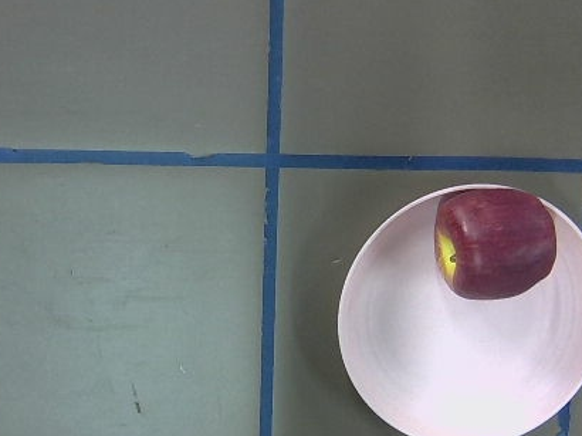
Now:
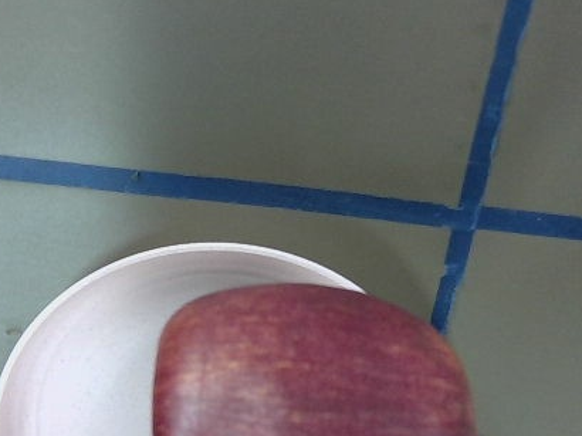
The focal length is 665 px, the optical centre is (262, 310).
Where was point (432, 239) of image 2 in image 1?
[578, 180]
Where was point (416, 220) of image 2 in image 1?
[568, 170]
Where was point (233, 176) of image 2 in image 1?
[464, 154]
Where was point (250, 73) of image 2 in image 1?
[473, 97]
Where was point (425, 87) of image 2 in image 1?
[567, 95]
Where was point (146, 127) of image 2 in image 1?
[417, 131]
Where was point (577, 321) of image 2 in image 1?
out of view
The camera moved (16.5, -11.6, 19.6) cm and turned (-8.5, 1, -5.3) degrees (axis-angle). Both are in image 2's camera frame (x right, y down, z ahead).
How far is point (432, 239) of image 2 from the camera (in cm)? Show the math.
In image 1: (578, 180)
Lens distortion: small
Without the rotation = (578, 180) rotated by (8.5, -1, 5.3) degrees = (591, 106)
Shift in x = 591 - 432 = 159 px
Pixels from centre = 591 - 262 = 329 px
Depth = (focal length * move right - pixels from centre * move ahead) / shift = (665 * 16.5 - 329 * 19.6) / 159 = (10972.5 - 6448.4) / 159 = 4524.1 / 159 = 28.5 cm
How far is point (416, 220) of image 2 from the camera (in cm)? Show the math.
In image 1: (568, 170)
Lens distortion: small
Without the rotation = (568, 170) rotated by (8.5, -1, 5.3) degrees = (583, 95)
Shift in x = 583 - 416 = 167 px
Pixels from centre = 583 - 262 = 321 px
Depth = (focal length * move right - pixels from centre * move ahead) / shift = (665 * 16.5 - 321 * 19.6) / 167 = (10972.5 - 6291.6) / 167 = 4680.9 / 167 = 28.0 cm
